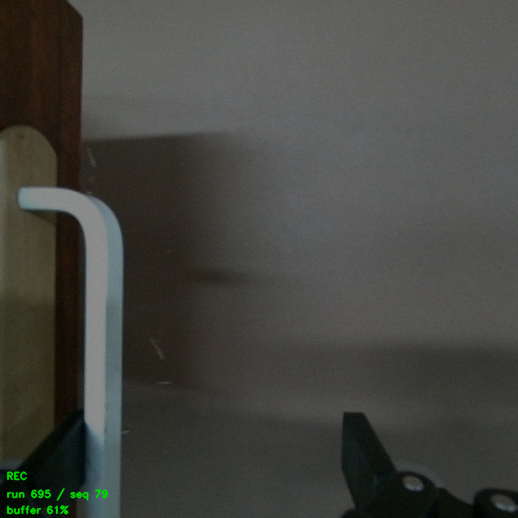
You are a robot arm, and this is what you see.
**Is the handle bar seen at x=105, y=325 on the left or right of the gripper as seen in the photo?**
left

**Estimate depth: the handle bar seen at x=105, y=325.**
roughly 133mm

